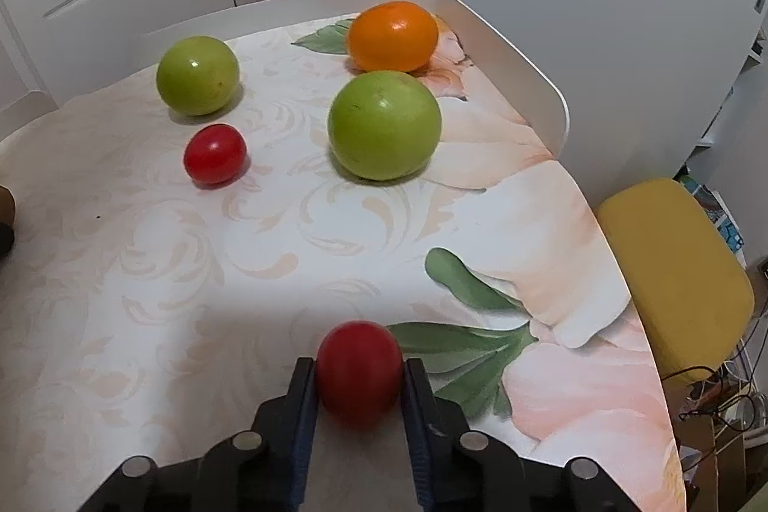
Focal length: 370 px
Q1. Measure the width of the red tomato at pixel 358,372 from the image. Reply in plain English.
A1. The red tomato at pixel 358,372 measures 1.1 in across.

Q2. How far does the camera sit from the floral tablecloth at pixel 125,276? Reply in plain English.
A2. The range from the camera to the floral tablecloth at pixel 125,276 is 5.9 in.

Q3. the yellow padded stool at pixel 672,269 or the red tomato at pixel 358,372 nearer to camera
Reply in plain English.
A3. When the yellow padded stool at pixel 672,269 and the red tomato at pixel 358,372 are compared by distance to the camera, the closer is the red tomato.

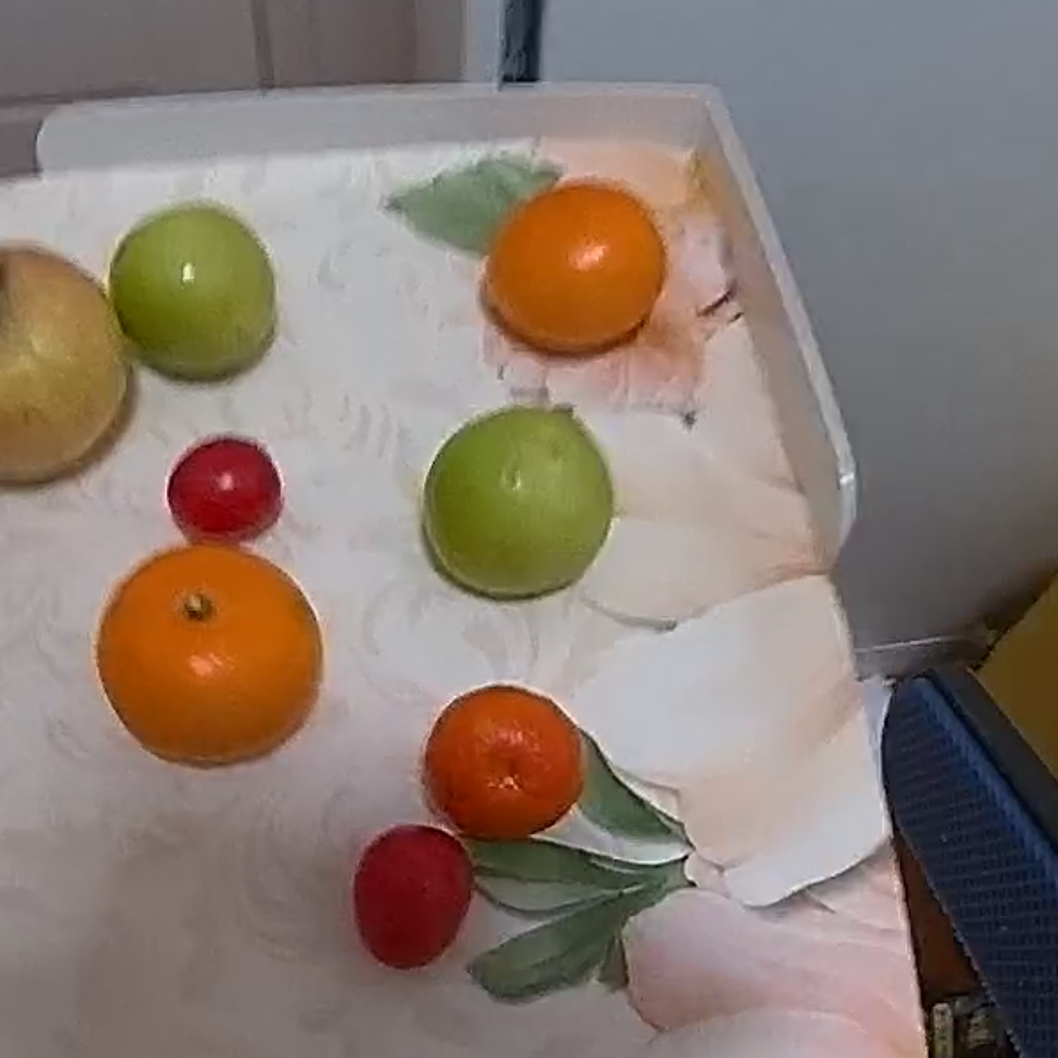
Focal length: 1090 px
Q4. Measure the width of the green apple at pixel 519,496 from the image. Reply in plain English.
A4. The green apple at pixel 519,496 measures 2.0 in across.

Q5. How far does the camera sit from the cherry tomato at pixel 412,893? Reply in plain English.
A5. The range from the camera to the cherry tomato at pixel 412,893 is 8.8 in.

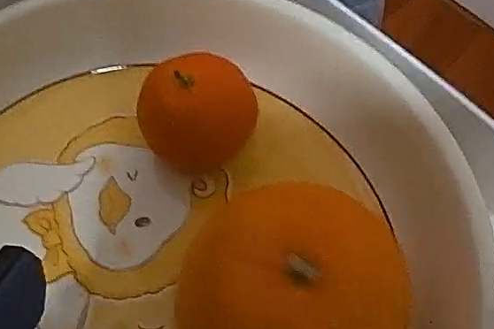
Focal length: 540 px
Q6. Measure the width of the small tangerine at pixel 196,108 from the image. Reply in plain English.
A6. The small tangerine at pixel 196,108 measures 1.4 in across.

Q7. How far does the camera sit from the small tangerine at pixel 196,108? Reply in plain English.
A7. The range from the camera to the small tangerine at pixel 196,108 is 5.8 in.

